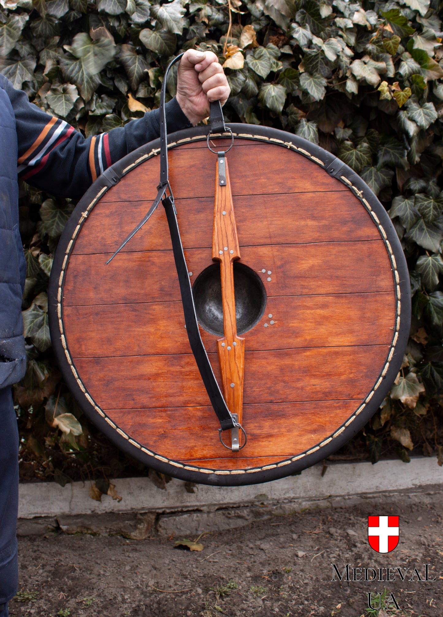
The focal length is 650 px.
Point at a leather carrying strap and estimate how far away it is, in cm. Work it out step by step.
Position in the image: (180, 260)
Opposite edges: (168, 66), (220, 430)
Span in the image = √((220 - 168)² + (430 - 66)²) = 368 px
Real span ≈ 69.7 cm
Depth = focal length × real span / span in the image = 650 × 69.7 / 368 = 123.1 cm
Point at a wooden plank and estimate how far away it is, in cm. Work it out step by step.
Position in the image: (281, 334)
Opposite edges: (66, 331), (392, 319)
Span in the image = √((392 - 66)² + (331 - 319)²) = 326 px
Real span ≈ 64.5 cm
Depth = focal length × real span / span in the image = 650 × 64.5 / 326 = 128.6 cm
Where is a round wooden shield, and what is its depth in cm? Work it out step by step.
Position in the image: (282, 309)
Opposite edges: (52, 338), (405, 272)
Span in the image = √((405 - 52)² + (338 - 272)²) = 359 px
Real span ≈ 71.1 cm
Depth = focal length × real span / span in the image = 650 × 71.1 / 359 = 128.7 cm
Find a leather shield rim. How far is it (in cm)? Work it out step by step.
Position in the image: (347, 425)
Opposite edges: (55, 356), (406, 267)
Span in the image = √((406 - 55)² + (356 - 267)²) = 362 px
Real span ≈ 71.4 cm
Depth = focal length × real span / span in the image = 650 × 71.4 / 362 = 128.2 cm
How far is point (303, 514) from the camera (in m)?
1.91
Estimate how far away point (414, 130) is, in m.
1.62
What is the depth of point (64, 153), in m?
1.39
